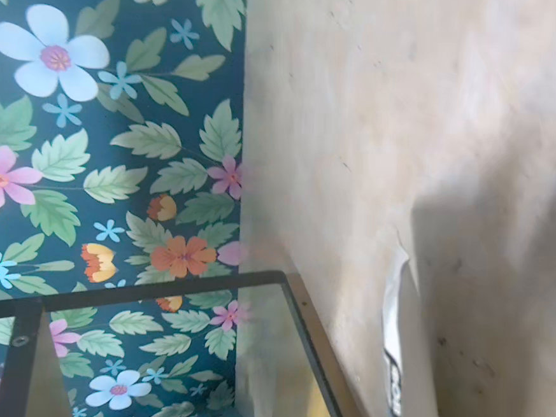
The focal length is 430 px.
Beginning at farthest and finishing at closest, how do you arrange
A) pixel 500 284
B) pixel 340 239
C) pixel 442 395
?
pixel 340 239 > pixel 442 395 > pixel 500 284

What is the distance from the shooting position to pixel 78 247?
0.634m

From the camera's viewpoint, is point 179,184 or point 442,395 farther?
point 179,184

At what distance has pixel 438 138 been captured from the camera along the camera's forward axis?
0.528 ft

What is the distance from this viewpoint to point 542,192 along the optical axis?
11.2 cm

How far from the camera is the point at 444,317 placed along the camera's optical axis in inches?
6.36

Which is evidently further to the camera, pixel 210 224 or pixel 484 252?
pixel 210 224

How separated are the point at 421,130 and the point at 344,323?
0.139 meters

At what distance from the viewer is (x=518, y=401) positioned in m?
0.124

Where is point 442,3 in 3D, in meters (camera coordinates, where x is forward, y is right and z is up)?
(0.155, 0.062, 0.072)

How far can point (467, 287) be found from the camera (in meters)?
0.147

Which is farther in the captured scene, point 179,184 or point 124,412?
point 124,412

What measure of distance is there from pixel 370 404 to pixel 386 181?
0.122 meters

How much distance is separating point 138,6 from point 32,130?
0.551 ft

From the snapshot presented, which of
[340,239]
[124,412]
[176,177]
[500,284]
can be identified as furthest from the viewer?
[124,412]

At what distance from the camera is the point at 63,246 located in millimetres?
628

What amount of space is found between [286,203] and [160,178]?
260 mm

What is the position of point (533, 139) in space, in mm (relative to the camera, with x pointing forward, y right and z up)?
(114, 75, 20)

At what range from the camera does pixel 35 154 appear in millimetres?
557

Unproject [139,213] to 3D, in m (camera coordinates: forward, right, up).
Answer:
(0.620, -0.166, -0.009)

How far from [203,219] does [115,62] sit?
0.691 ft

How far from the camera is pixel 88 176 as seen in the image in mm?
580

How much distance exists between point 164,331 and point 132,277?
0.122 meters
